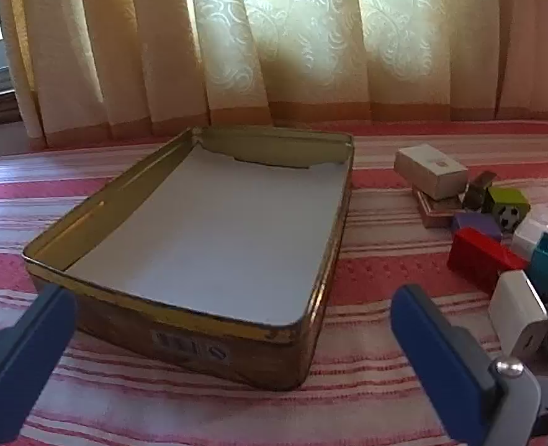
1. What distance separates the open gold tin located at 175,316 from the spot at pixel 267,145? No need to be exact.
Somewhere around 0.29 meters.
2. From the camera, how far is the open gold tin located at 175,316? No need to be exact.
0.18 meters from the camera.
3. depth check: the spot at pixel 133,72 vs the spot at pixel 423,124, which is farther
Probably the spot at pixel 423,124.
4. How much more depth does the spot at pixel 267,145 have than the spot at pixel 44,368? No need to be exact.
0.35 meters.
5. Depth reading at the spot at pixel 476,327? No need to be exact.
Somewhere near 0.22 meters.
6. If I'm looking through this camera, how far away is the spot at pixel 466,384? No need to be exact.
Somewhere near 0.07 meters.
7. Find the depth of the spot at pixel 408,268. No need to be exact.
0.28 meters from the camera.
